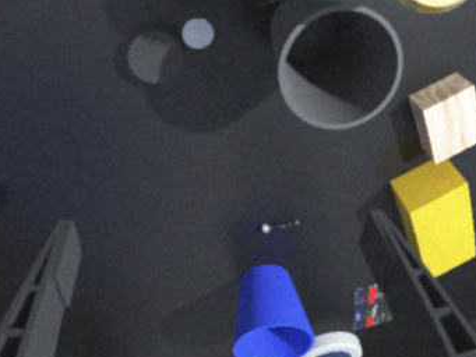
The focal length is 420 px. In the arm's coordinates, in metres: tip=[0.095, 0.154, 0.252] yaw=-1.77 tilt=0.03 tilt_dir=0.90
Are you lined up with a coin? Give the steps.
Coin: pixel (197, 32)
Spot straight below the gripper: (207, 43)
Error right in the image ≈ -0.006 m
Error up in the image ≈ 0.008 m
Image right, in the arm's axes = (cos(yaw), sin(yaw)) = (cos(-1.77), sin(-1.77)) = (-0.198, -0.980)
Image up, in the arm's axes = (-sin(yaw), cos(yaw)) = (0.980, -0.198)
Move = error right * image right + error up * image up = -0.006 * (-0.198, -0.980) + 0.008 * (0.980, -0.198) = (0.009, 0.004) m
Target = tip + move = (0.095, 0.154) + (0.009, 0.004) = (0.104, 0.158) m
Distance to move = sqrt(0.009^2 + 0.004^2) = 0.010 m
Lined up (within 0.02 m)? 0.010 < 0.02, so yes
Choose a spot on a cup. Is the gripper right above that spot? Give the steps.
Cup: pixel (334, 60)
Spot straight below the gripper: (207, 43)
Error right in the image ≈ 0.086 m
Error up in the image ≈ -0.005 m
Image right, in the arm's axes = (cos(yaw), sin(yaw)) = (cos(-1.77), sin(-1.77)) = (-0.198, -0.980)
Image up, in the arm's axes = (-sin(yaw), cos(yaw)) = (0.980, -0.198)
Move = error right * image right + error up * image up = 0.086 * (-0.198, -0.980) + (-0.005) * (0.980, -0.198) = (-0.022, -0.083) m
Target = tip + move = (0.095, 0.154) + (-0.022, -0.083) = (0.073, 0.071) m
Distance to move = sqrt((-0.022)^2 + (-0.083)^2) = 0.086 m
Lined up (within 0.02 m)? 0.086 >= 0.02, so no
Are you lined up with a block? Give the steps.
Block: pixel (447, 117)
Spot straight below the gripper: (207, 43)
Error right in the image ≈ 0.186 m
Error up in the image ≈ -0.044 m
Image right, in the arm's axes = (cos(yaw), sin(yaw)) = (cos(-1.77), sin(-1.77)) = (-0.198, -0.980)
Image up, in the arm's axes = (-sin(yaw), cos(yaw)) = (0.980, -0.198)
Move = error right * image right + error up * image up = 0.186 * (-0.198, -0.980) + (-0.044) * (0.980, -0.198) = (-0.080, -0.174) m
Target = tip + move = (0.095, 0.154) + (-0.080, -0.174) = (0.015, -0.020) m
Distance to move = sqrt((-0.080)^2 + (-0.174)^2) = 0.192 m
Lined up (within 0.02 m)? 0.192 >= 0.02, so no
